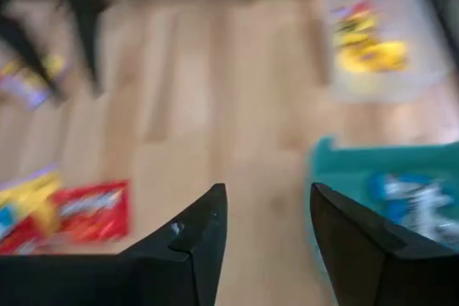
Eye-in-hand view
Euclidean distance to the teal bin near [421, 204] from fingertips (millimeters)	254
